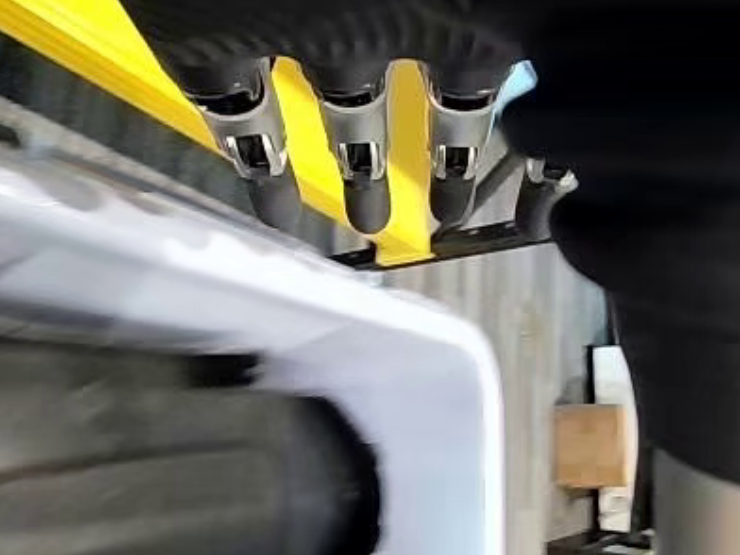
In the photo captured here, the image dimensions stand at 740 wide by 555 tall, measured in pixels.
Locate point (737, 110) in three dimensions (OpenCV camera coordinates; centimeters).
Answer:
(2.9, -1.3, 4.7)

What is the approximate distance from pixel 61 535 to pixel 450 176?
0.595 feet

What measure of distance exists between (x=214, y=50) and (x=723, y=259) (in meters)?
0.072

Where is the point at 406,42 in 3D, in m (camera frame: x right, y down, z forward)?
(0.005, -0.029, 0.078)

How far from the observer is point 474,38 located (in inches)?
2.77

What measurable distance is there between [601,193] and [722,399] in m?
0.023

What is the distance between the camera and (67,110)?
1.796 feet

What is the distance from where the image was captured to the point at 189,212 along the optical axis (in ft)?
0.626

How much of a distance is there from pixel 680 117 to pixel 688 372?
0.080ft

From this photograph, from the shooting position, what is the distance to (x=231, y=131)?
0.138m

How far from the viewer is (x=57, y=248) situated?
16.6 cm

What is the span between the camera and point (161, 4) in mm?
82

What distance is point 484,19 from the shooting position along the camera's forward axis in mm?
63

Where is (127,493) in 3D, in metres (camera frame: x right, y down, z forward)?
(-0.094, 0.084, 0.226)

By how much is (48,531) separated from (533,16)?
0.223m

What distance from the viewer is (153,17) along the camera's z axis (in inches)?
3.34

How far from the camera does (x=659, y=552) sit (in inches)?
2.71
